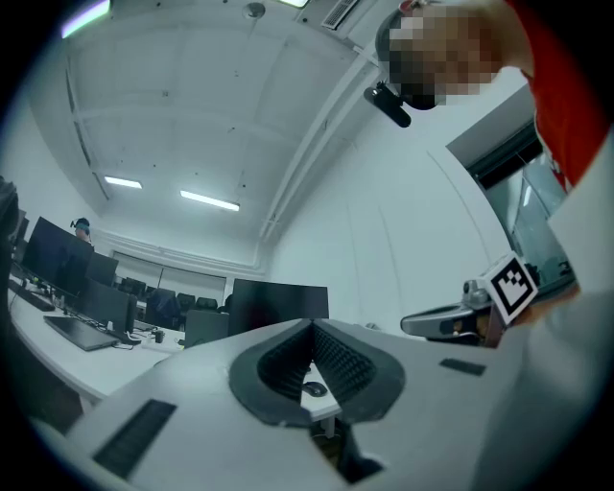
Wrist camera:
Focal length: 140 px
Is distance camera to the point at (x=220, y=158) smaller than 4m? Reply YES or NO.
YES.
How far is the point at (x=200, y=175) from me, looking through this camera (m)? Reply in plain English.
Estimated at 2.53m.
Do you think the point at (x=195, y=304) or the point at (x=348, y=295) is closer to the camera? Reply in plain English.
It looks like the point at (x=348, y=295) is nearer.
